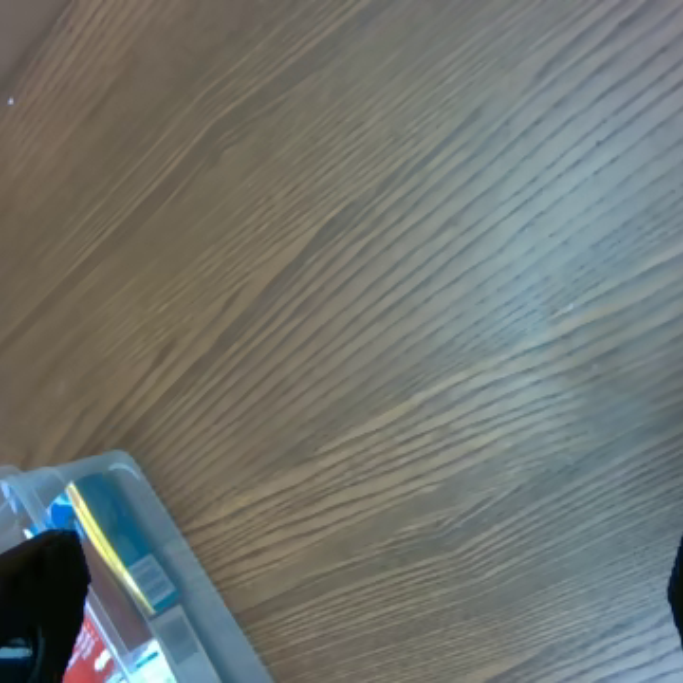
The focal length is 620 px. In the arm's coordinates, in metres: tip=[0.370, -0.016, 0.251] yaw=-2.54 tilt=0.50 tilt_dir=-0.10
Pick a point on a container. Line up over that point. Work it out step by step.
Container: at (171, 636)
Spot straight below the gripper: (558, 350)
Offset right in the image ~ -0.244 m
Offset up in the image ~ -0.209 m
Image right, in the arm's axes = (cos(yaw), sin(yaw)) = (cos(-2.54), sin(-2.54)) = (-0.824, -0.566)
Image up, in the arm's axes = (-sin(yaw), cos(yaw)) = (0.566, -0.824)
Move = offset right * image right + offset up * image up = -0.244 * (-0.824, -0.566) + (-0.209) * (0.566, -0.824) = (0.083, 0.310) m
Goal = tip + move = (0.370, -0.016) + (0.083, 0.310) = (0.453, 0.294) m
Length of the move = sqrt(0.083**2 + 0.310**2) = 0.321 m
Lined up to begin with (within 0.02 m)? 0.321 >= 0.02, so no
